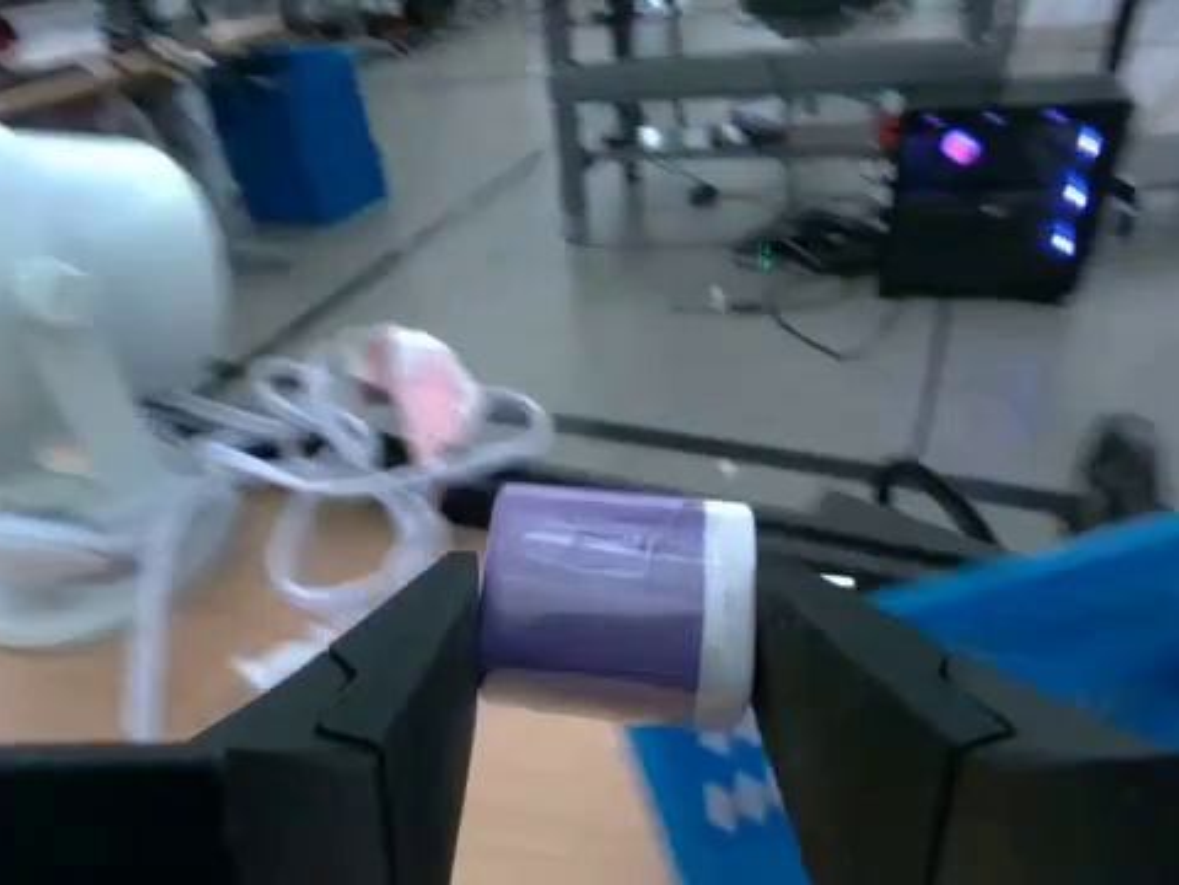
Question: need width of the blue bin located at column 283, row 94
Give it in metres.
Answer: 0.557 metres.

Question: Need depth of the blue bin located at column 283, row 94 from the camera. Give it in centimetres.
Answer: 282.3 centimetres.

